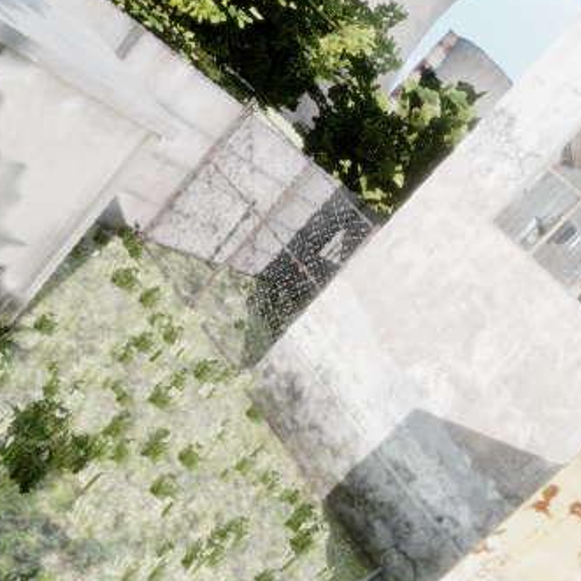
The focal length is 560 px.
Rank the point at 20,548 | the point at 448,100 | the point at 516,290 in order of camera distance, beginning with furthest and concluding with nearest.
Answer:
the point at 448,100 → the point at 516,290 → the point at 20,548

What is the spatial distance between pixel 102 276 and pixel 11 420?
4797mm

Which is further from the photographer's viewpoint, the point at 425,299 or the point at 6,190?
the point at 425,299

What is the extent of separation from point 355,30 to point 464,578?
13.8m

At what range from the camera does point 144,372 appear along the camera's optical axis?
931cm

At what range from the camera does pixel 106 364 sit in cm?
861

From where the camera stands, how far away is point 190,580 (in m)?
6.43

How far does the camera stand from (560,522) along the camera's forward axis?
6.12 metres

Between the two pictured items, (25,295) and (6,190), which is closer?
(6,190)

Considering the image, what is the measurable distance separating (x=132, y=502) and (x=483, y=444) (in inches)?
199

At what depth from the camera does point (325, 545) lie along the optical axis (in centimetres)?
828

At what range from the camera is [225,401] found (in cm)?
1023

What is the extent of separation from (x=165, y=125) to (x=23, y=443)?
3.71 meters

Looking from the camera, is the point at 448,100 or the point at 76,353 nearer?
the point at 76,353

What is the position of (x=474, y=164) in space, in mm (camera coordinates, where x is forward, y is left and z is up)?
(9299, -3188, 2159)

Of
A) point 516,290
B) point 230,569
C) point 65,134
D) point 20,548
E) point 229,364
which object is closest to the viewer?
point 20,548

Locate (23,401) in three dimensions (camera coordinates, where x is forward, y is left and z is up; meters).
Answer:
(7.21, 3.01, -1.32)

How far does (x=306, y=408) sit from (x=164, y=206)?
577cm

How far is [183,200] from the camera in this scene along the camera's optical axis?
13.4m

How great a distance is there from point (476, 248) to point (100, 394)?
19.9ft

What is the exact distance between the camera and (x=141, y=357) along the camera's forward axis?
378 inches

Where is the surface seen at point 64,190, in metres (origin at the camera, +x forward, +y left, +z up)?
(6.88, 2.42, 1.09)

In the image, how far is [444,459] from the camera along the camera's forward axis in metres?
8.66
